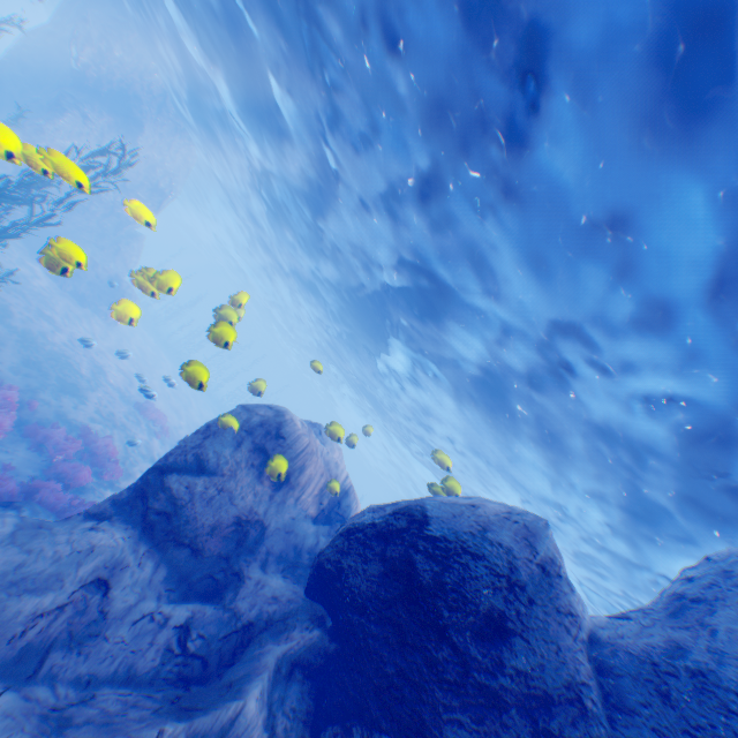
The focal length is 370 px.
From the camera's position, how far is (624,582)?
1502 centimetres

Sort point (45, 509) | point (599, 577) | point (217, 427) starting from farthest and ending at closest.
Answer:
point (599, 577) → point (45, 509) → point (217, 427)

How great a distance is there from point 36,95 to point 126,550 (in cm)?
3092

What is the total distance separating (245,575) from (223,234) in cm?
4207

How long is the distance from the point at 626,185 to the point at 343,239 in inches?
466

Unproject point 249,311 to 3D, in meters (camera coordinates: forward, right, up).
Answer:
(77.19, -24.97, 11.94)

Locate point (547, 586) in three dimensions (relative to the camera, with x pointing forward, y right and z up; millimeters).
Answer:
(5367, 2591, -3162)

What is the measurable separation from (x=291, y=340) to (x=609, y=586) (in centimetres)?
4392

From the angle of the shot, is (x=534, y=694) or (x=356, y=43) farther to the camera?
(x=356, y=43)

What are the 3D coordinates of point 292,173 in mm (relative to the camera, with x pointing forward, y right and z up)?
(16156, -3357, 8558)

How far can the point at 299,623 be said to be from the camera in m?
6.37

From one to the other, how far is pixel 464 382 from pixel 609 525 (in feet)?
23.4

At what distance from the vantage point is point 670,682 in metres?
4.86

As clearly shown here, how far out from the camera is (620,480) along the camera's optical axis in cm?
1094

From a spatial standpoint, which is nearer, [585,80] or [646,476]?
[585,80]

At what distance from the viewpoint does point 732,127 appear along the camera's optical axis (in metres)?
4.61

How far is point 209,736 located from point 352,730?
190 centimetres

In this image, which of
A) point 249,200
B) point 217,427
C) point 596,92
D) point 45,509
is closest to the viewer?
point 596,92

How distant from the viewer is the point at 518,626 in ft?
16.8

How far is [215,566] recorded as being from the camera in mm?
7531

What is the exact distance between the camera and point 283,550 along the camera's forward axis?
811 cm

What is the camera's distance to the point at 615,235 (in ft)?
21.7

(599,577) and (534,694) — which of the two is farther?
(599,577)
